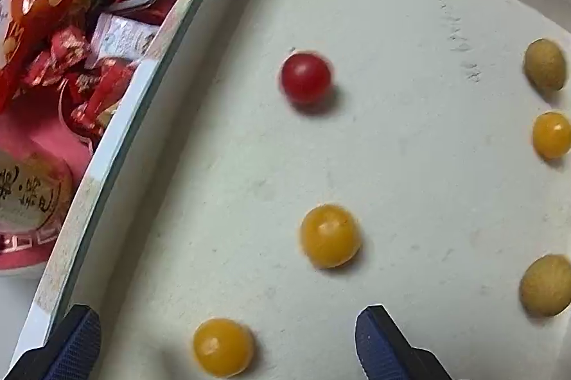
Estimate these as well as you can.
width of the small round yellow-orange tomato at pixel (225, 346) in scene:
21 millimeters
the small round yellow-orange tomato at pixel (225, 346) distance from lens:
128 millimeters
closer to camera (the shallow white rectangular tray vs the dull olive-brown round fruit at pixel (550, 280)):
the dull olive-brown round fruit
